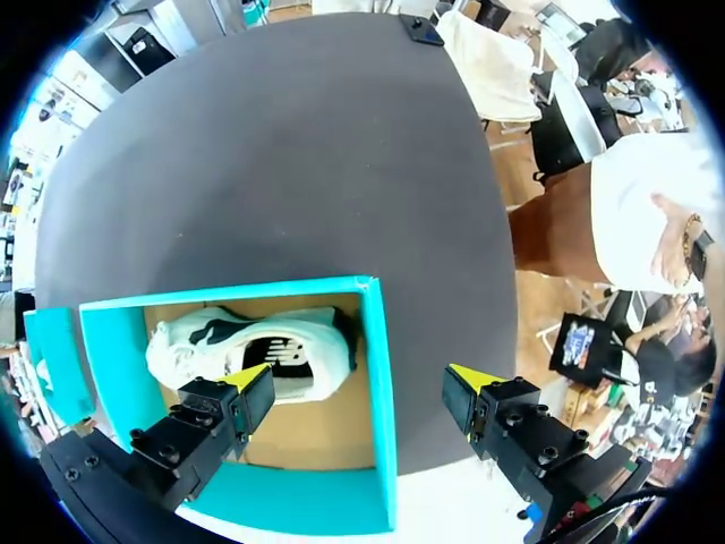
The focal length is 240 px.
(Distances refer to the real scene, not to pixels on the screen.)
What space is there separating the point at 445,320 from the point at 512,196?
1184mm

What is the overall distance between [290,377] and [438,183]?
0.31m

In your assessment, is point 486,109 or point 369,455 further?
point 486,109

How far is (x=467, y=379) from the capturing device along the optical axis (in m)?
0.09

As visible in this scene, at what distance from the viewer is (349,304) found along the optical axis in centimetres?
29.0

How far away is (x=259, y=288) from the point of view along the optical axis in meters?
0.15

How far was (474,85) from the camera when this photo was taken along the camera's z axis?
75.2cm

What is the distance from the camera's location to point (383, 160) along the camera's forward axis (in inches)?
11.84

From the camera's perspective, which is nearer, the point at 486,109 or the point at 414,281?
the point at 414,281

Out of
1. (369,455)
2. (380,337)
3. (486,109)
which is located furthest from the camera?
(486,109)

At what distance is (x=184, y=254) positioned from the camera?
0.924 ft

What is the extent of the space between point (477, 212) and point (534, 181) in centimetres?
126.9

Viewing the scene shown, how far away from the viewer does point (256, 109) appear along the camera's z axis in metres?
0.29

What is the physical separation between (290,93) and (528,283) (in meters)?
1.35

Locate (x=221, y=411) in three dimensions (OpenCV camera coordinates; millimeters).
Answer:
(-46, 45, 61)

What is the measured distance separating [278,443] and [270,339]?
184 millimetres

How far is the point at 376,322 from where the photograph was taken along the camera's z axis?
0.16 meters

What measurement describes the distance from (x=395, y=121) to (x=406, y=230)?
174 mm

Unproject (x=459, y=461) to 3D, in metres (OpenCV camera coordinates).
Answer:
(0.173, 0.321, 0.300)

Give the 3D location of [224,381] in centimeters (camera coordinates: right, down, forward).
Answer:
(-5.5, 4.2, 8.0)

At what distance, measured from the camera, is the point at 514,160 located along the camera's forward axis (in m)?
1.09

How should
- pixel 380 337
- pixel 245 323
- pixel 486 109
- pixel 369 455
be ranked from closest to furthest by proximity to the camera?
pixel 380 337 → pixel 245 323 → pixel 369 455 → pixel 486 109

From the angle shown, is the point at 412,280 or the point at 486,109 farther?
the point at 486,109
